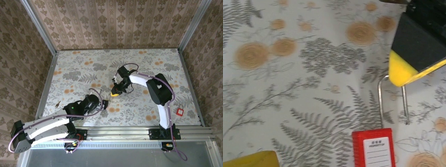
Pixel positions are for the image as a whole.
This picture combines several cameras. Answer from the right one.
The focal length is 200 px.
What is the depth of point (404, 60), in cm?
18.7
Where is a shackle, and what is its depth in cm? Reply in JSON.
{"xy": [381, 104], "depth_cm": 24.3}
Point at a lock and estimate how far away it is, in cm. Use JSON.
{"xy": [373, 153], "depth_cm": 19.3}
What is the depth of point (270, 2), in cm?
29.1
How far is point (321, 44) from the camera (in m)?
0.270
